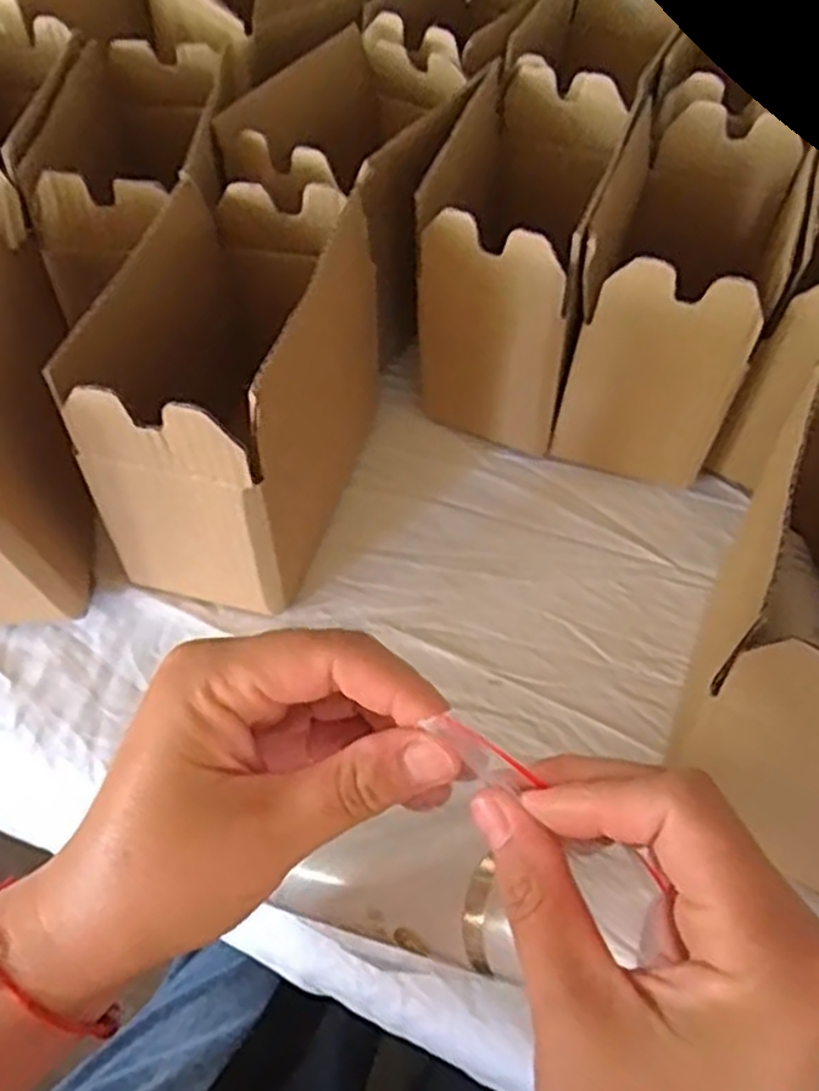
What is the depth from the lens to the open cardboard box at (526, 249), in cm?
58.8
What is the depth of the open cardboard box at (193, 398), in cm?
49.6
